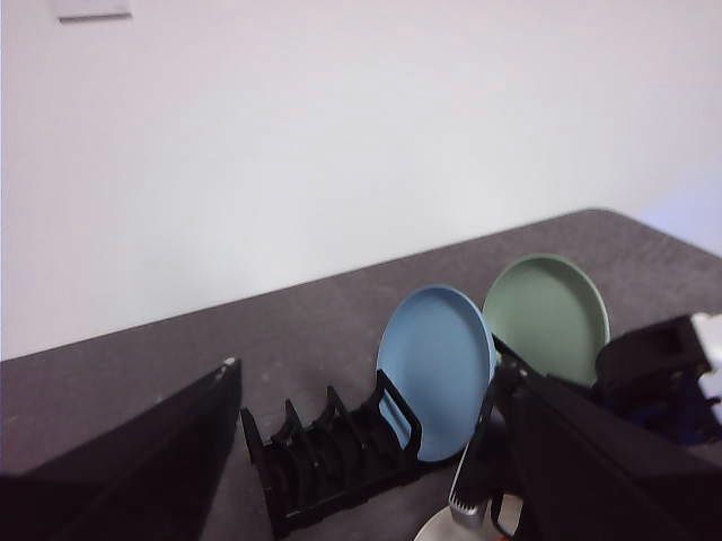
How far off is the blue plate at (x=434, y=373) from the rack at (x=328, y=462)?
Straight-line distance, the rack at (x=328, y=462) to the blue plate at (x=434, y=373): 16.1 cm.
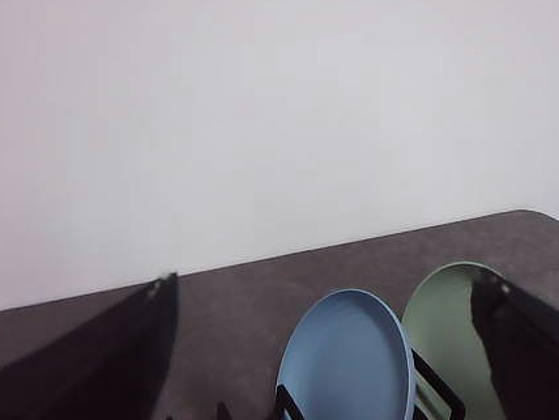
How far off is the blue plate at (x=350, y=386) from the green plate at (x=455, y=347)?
Straight-line distance, the green plate at (x=455, y=347) to the blue plate at (x=350, y=386): 14.5 cm.
